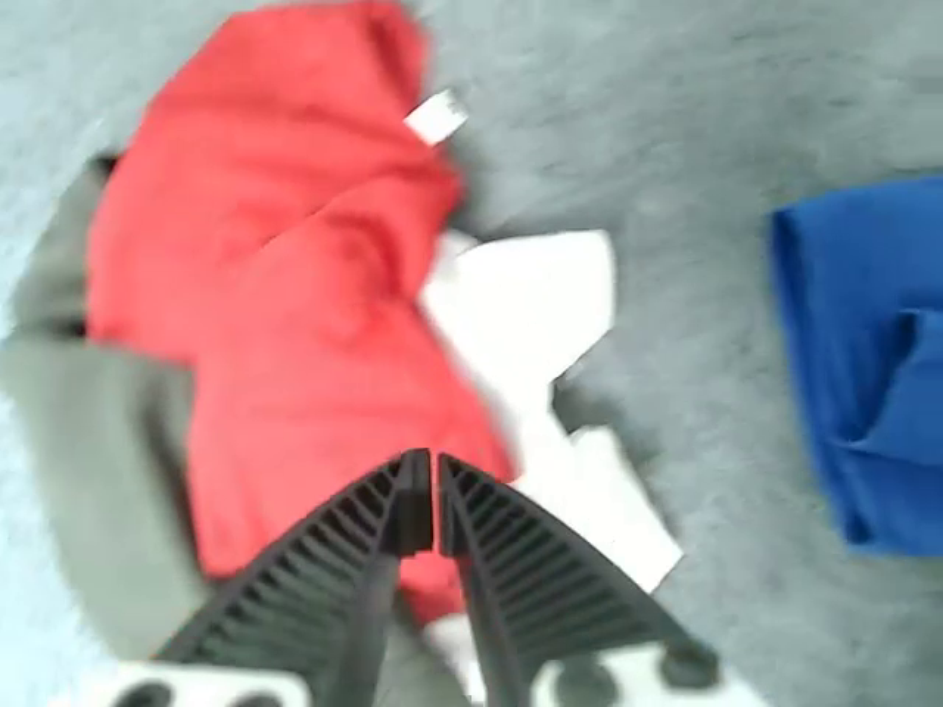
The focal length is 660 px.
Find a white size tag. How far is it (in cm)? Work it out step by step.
Position in the image: (439, 114)
Opposite edges: (423, 101), (450, 133)
Size in pixels = √((450 - 423)² + (133 - 101)²) = 42 px
Physical size ≈ 1.5 cm
Depth = focal length · physical size / size in pixels = 660 · 1.5 / 42 = 23.6 cm
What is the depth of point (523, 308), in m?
0.231
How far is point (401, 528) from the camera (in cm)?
11.8
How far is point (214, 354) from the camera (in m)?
0.224
